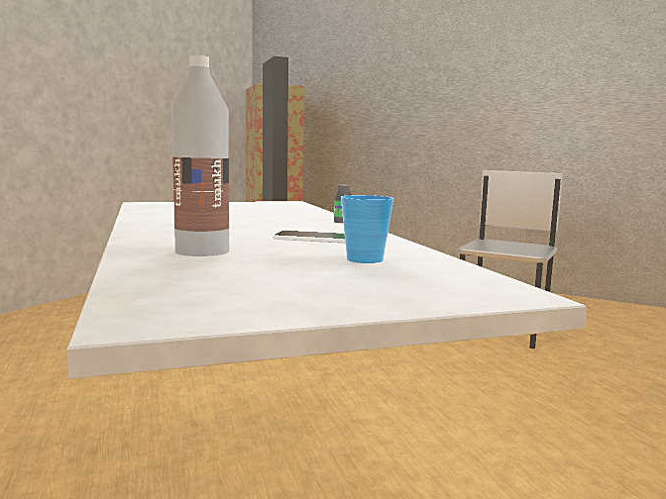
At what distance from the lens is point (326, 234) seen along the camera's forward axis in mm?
1111

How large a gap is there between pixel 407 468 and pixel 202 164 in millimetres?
1213

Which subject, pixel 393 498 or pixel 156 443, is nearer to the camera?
pixel 393 498

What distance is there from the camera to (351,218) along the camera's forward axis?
2.835ft

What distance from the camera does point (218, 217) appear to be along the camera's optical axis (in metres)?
0.90

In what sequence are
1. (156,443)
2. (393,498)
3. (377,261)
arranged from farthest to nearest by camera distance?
(156,443) → (393,498) → (377,261)

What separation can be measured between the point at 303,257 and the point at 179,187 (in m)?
0.22

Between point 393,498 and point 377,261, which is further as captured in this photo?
point 393,498

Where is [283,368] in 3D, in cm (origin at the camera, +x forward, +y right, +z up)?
(243.7, -21.2, -51.6)

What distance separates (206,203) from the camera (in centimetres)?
88.8

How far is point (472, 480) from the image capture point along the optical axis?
1632 millimetres

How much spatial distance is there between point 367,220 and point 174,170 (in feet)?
1.03

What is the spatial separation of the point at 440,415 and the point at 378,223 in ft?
4.52

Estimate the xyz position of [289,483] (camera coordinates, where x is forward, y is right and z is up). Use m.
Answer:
(1.605, -0.123, -0.667)

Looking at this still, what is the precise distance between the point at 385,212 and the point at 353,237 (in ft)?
0.20

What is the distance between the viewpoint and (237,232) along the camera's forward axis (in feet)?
3.82

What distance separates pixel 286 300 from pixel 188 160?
1.118 ft

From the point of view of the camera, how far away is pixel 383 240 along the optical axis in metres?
0.88

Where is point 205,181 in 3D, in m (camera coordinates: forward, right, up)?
(0.882, -0.199, 0.106)

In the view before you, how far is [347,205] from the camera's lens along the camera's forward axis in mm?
864

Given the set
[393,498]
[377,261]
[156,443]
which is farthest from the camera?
[156,443]

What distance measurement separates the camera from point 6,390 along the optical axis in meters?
2.17

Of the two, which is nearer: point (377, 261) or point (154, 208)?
point (377, 261)
